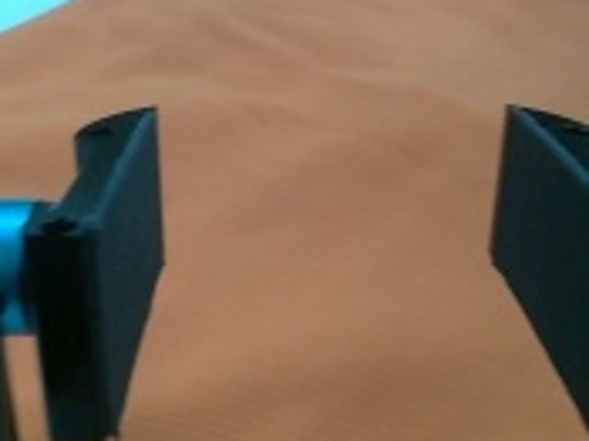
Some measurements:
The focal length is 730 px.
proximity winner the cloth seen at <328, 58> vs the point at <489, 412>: point at <489, 412>
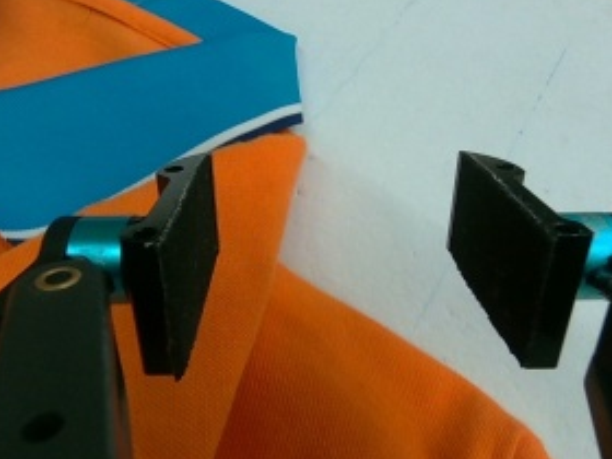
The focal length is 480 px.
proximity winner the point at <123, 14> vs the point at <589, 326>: point at <589, 326>
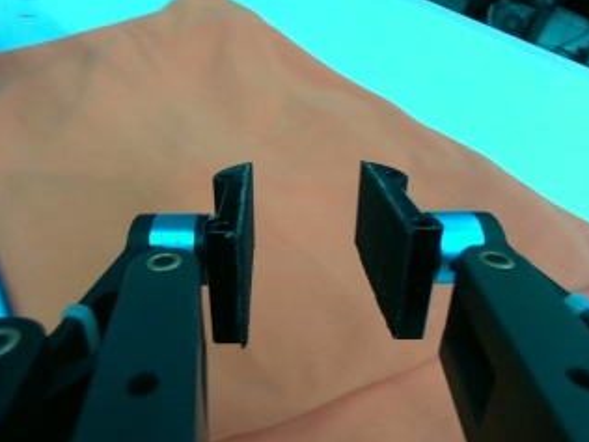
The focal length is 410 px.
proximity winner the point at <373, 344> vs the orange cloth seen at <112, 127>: point at <373, 344>
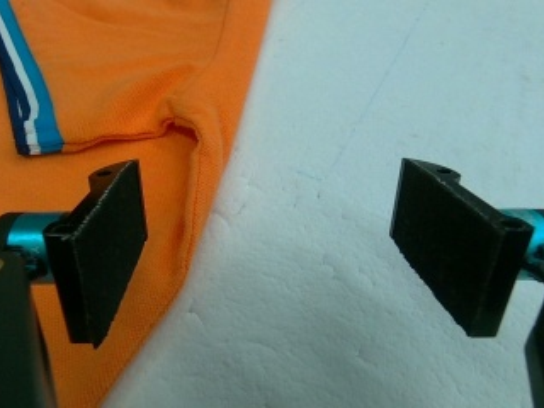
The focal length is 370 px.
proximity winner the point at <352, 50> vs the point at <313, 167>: point at <313, 167>
